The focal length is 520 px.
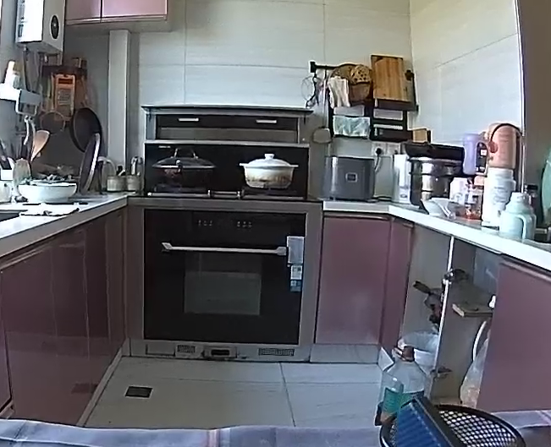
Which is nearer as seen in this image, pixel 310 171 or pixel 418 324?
pixel 418 324

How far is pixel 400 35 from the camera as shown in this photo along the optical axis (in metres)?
2.929

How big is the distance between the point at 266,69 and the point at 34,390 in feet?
7.290

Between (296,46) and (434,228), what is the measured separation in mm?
1515

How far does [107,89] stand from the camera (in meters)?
2.756

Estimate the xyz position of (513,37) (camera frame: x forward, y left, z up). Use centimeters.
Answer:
(178.7, -94.6, 72.0)

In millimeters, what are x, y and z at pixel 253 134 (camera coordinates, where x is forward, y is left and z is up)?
(2826, 113, 485)

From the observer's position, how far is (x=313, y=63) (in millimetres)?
2897

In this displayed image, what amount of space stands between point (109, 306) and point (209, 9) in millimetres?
1785

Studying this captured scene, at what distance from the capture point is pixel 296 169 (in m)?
2.680

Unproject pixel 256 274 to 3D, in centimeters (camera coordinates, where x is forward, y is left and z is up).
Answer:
(243.4, 9.0, -23.6)

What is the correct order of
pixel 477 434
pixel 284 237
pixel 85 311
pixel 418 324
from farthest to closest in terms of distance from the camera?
pixel 284 237 → pixel 418 324 → pixel 85 311 → pixel 477 434

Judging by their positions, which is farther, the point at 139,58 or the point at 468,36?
the point at 139,58

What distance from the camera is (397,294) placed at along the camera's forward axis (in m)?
2.430

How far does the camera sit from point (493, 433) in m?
0.281

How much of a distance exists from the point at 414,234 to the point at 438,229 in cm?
39.9

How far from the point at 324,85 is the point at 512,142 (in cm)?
133.4

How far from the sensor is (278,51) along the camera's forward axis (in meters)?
2.876

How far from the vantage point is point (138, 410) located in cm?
187.6

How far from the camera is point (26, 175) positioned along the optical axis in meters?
2.121

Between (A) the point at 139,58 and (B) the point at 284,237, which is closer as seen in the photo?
(B) the point at 284,237

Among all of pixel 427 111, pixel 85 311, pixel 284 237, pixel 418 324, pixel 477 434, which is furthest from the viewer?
pixel 427 111

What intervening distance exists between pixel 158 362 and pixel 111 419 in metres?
0.606
